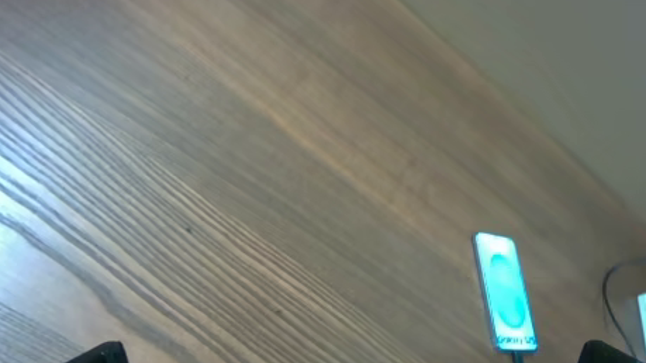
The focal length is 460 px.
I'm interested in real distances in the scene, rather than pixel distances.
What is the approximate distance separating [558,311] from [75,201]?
565mm

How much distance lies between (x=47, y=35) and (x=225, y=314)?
0.286 metres

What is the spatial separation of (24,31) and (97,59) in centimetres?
5.7

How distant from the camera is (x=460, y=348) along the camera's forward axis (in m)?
0.468

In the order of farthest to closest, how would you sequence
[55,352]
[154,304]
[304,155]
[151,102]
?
[304,155], [151,102], [154,304], [55,352]

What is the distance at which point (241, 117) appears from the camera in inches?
18.75

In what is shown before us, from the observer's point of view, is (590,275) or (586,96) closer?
(590,275)

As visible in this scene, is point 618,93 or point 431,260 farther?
point 618,93

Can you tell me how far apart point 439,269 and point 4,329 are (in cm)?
39.5

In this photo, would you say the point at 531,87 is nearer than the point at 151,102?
No

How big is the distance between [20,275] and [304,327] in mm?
215

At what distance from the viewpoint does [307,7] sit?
615mm

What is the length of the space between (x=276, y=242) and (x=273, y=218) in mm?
24

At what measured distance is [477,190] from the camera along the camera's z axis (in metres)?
0.610

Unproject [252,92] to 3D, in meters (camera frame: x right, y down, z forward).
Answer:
(-0.074, -0.095, 0.500)

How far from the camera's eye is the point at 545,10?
66.3 cm

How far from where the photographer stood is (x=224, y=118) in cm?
46.5

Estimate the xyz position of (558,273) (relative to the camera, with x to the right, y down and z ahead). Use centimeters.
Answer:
(33.1, 12.9, 61.2)

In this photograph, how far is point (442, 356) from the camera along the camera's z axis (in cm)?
45.2

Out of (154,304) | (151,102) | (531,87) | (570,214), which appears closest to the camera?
(154,304)

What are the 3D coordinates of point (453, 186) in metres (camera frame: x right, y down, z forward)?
(0.172, 0.007, 0.588)

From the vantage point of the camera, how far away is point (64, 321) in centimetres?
31.9

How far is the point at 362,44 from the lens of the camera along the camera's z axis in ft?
2.087
